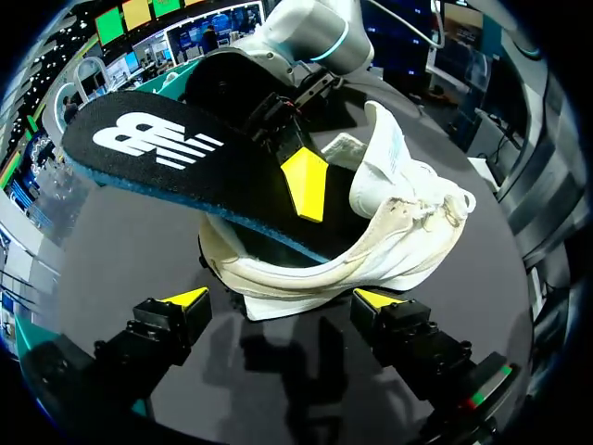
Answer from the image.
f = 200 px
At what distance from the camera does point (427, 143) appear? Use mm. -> Point (427, 143) sits about 303 mm away.
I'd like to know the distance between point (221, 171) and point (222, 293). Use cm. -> About 15.6 cm apart.
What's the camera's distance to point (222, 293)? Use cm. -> 19.0 cm, roughly.
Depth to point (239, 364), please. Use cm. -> 14.9 cm from the camera.
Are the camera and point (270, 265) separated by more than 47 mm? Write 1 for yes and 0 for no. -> 1
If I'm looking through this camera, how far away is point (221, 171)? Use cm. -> Somewhere near 7.7 cm.
